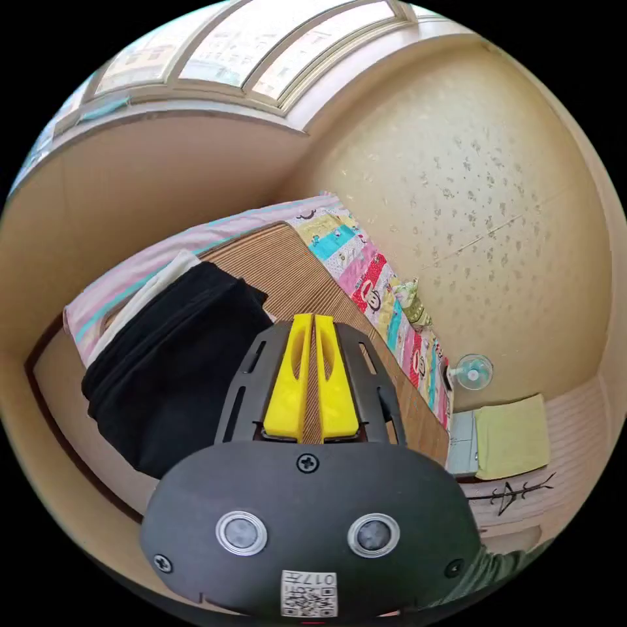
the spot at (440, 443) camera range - 1.57 metres
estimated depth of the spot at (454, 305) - 1.88 metres
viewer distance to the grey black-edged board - not found
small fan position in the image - (473, 372)
